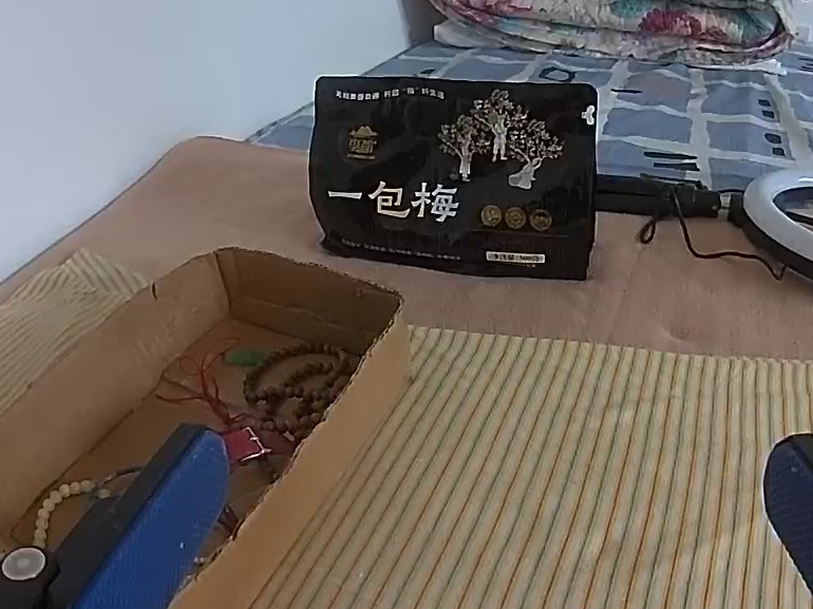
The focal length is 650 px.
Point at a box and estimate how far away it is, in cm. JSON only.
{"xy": [94, 414], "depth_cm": 34.5}
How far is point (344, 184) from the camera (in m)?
0.530
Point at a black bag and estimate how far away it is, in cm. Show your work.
Position in the image: (458, 176)
Endpoints: (309, 170), (594, 182)
Size in the image = sqrt((594 - 309)**2 + (182 - 170)**2) = 285 px
Real size ~ 23.5 cm
Distance = focal length * real size / size in the image = 650 * 23.5 / 285 = 53.6 cm
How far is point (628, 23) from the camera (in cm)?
114.8
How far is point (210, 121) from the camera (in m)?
0.799
